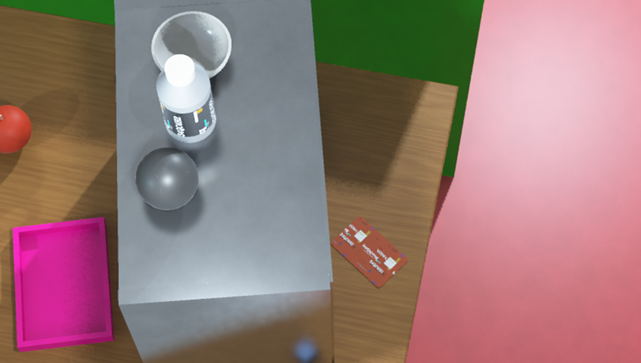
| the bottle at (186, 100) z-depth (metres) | 1.47 |
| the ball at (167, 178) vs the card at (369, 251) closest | ball |
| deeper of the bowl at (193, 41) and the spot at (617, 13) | spot at (617, 13) |
